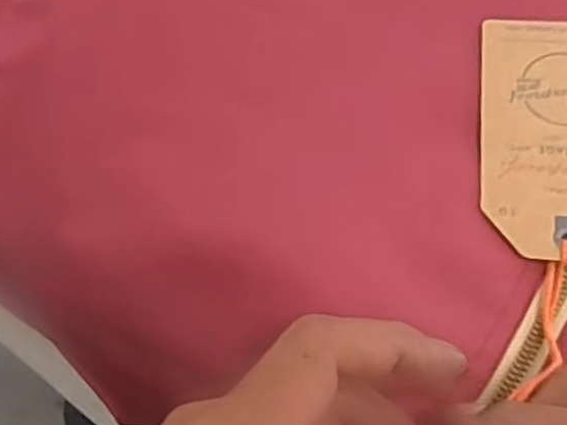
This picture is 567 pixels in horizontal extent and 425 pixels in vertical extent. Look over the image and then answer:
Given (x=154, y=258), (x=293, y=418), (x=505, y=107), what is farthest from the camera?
(x=505, y=107)

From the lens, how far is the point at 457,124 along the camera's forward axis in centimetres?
28.2

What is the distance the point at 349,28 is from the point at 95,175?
0.410 ft

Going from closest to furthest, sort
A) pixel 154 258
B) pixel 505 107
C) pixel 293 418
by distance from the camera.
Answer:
pixel 293 418 < pixel 154 258 < pixel 505 107

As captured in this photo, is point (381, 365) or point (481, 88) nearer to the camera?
point (381, 365)

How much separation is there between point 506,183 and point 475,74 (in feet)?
0.16

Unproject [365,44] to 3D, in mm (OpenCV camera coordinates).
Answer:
(33, -71, 293)

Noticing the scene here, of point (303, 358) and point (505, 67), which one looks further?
point (505, 67)

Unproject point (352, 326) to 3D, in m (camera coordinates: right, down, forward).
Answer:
(0.019, 0.033, 0.203)

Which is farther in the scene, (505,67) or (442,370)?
(505,67)

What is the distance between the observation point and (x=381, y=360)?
203 mm

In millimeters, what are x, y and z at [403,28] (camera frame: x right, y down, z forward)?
(49, -78, 296)

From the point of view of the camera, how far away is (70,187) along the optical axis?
256 millimetres

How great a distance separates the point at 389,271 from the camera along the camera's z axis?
0.844ft

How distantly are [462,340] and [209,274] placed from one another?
0.09 meters

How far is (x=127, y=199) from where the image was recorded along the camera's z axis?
25.2 cm

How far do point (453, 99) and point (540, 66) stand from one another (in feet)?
0.12

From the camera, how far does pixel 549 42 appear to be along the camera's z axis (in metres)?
0.29

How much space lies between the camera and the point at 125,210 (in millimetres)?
250

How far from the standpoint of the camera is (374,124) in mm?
280

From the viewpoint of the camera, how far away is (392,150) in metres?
0.28

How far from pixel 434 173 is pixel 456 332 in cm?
6.2

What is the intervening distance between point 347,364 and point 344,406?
0.079ft
